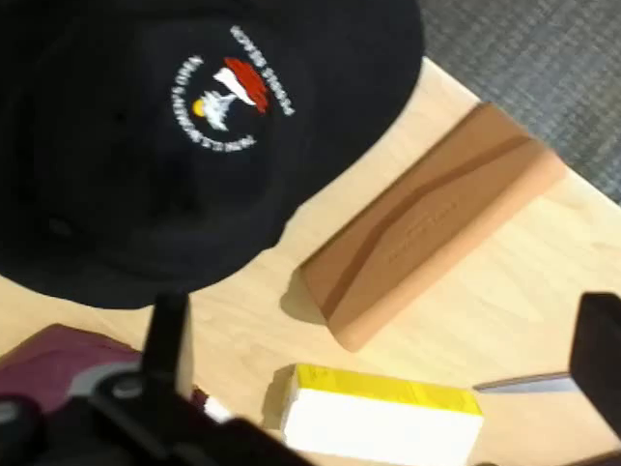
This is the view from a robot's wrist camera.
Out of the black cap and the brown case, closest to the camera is the black cap.
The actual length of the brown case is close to 16 centimeters.
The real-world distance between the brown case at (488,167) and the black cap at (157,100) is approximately 19 centimeters.
